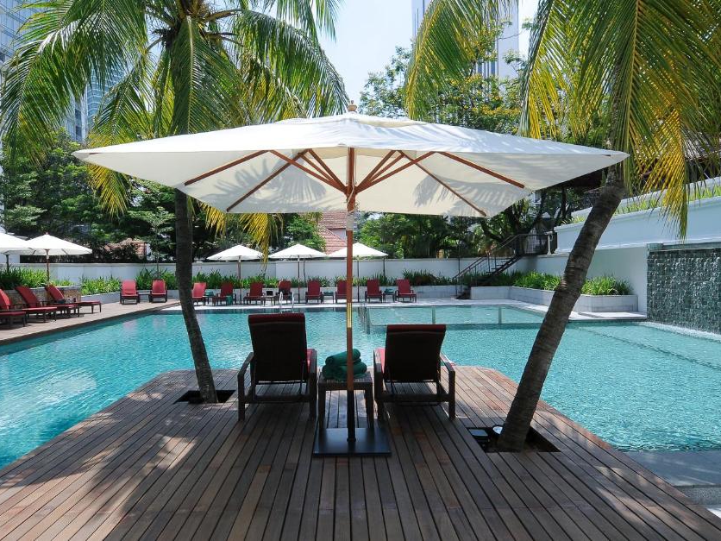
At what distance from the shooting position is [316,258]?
26357mm

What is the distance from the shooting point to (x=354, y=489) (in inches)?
133

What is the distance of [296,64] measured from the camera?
760cm

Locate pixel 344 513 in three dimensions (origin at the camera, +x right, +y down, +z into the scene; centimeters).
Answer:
(-9, 137, 306)

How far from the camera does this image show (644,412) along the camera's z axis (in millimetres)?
6553

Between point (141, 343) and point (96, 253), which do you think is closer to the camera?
point (141, 343)

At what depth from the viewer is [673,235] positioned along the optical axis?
13.7 metres

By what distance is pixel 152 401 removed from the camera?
18.4 ft

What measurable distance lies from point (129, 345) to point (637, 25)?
1126cm

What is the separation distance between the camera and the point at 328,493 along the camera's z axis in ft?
10.9

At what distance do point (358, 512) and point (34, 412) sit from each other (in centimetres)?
526

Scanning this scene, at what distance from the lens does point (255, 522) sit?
2.94 meters

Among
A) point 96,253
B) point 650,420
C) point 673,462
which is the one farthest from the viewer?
point 96,253

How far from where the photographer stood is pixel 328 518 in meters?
3.00

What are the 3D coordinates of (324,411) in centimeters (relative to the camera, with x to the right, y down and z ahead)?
(-32, 123, 474)

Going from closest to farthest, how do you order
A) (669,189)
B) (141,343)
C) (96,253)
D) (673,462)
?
(673,462), (669,189), (141,343), (96,253)

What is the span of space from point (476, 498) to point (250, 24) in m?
6.62

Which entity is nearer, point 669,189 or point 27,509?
point 27,509

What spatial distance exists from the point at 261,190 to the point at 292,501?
3190 mm

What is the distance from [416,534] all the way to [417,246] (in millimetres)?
25469

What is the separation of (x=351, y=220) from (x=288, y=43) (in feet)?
14.1

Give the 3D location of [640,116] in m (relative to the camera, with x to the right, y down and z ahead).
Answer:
(1.67, -0.92, 3.31)

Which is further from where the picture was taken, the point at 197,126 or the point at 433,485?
the point at 197,126
